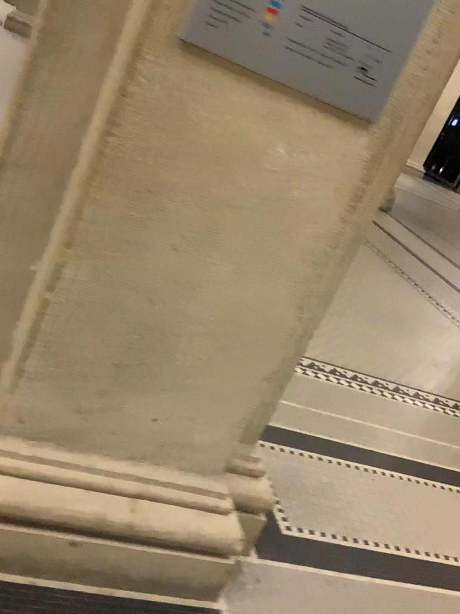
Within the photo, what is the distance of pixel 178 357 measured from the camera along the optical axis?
5.21 feet

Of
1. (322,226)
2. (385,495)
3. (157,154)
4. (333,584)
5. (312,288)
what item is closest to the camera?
(157,154)

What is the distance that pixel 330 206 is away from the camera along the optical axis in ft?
4.95

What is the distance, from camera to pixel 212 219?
1.46m

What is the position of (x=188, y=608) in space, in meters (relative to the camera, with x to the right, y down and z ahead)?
(-0.10, 0.71, 1.74)

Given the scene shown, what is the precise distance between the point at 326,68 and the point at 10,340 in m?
0.87

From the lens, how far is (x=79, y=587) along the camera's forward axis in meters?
1.67

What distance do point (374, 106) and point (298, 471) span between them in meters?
1.49

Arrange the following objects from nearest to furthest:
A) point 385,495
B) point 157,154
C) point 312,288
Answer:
point 157,154 < point 312,288 < point 385,495

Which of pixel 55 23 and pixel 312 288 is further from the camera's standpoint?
pixel 312 288

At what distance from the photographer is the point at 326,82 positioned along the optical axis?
1.38m

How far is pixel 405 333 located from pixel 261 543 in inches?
108

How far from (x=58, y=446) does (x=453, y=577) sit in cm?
142

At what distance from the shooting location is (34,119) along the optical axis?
1.47 meters

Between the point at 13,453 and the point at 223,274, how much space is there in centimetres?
59

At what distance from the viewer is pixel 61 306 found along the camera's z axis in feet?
4.85

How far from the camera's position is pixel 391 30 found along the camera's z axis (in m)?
1.36

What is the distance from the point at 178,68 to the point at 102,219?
318 mm

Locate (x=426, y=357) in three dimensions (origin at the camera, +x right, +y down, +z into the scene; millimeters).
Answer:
(1164, 299, 4352)

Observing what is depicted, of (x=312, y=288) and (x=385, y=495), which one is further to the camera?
(x=385, y=495)

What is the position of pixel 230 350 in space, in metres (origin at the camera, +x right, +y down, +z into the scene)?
(0.00, 0.10, 1.61)

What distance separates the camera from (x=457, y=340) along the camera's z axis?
4991mm
